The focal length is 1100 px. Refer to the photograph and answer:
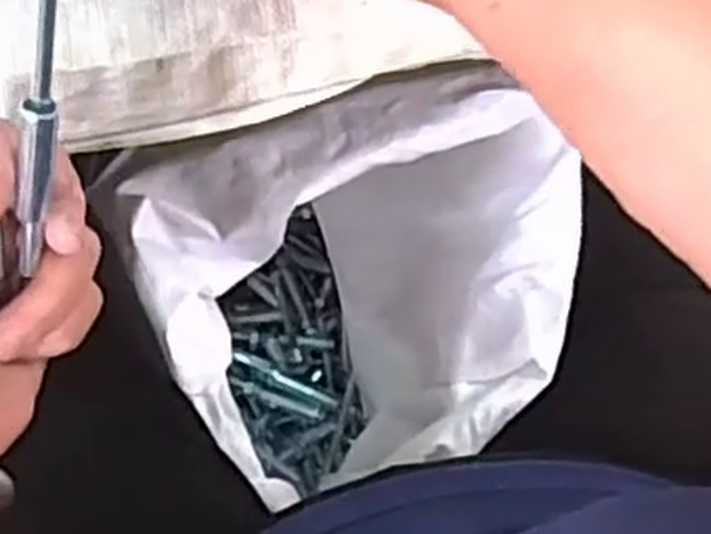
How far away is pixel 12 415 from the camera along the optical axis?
379mm

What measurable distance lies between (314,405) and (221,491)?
11.21 inches

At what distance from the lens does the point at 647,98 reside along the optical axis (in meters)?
0.305

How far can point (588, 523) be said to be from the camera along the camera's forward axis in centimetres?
32.3

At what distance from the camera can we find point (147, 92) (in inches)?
15.95

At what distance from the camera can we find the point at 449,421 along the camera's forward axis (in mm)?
574

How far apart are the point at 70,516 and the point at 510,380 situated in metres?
0.248

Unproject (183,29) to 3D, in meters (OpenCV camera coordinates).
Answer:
(-0.063, -0.088, 0.399)

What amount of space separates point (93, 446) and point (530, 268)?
0.829ft

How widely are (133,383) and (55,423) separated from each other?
0.039m

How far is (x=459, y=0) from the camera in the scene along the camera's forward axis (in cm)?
32.3

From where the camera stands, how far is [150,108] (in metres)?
0.408

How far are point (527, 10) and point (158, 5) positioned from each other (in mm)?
151

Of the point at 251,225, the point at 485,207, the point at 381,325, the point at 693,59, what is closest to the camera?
the point at 693,59

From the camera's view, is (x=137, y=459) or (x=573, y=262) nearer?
(x=137, y=459)

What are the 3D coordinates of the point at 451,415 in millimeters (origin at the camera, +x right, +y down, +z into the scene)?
(49, 77, 575)

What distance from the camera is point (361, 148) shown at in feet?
1.755

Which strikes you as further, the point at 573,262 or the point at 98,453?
the point at 573,262

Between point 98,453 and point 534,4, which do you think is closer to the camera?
point 534,4

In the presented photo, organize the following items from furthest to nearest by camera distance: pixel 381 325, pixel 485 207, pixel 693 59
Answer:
pixel 381 325 → pixel 485 207 → pixel 693 59

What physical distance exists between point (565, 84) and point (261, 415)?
1.593 ft

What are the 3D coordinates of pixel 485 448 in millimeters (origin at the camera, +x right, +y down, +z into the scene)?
(66, 93, 571)

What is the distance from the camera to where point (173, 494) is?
0.444 meters
